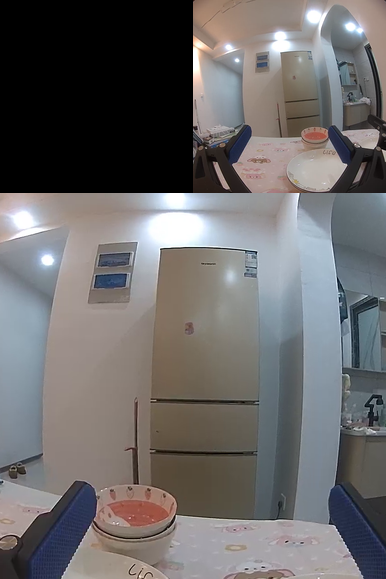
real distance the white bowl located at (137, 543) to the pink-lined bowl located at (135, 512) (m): 0.10
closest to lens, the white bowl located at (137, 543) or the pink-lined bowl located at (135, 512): white bowl
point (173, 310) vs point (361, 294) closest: point (173, 310)
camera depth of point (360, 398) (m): 1.78
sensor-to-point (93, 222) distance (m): 1.94
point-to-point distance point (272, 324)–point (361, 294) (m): 0.83
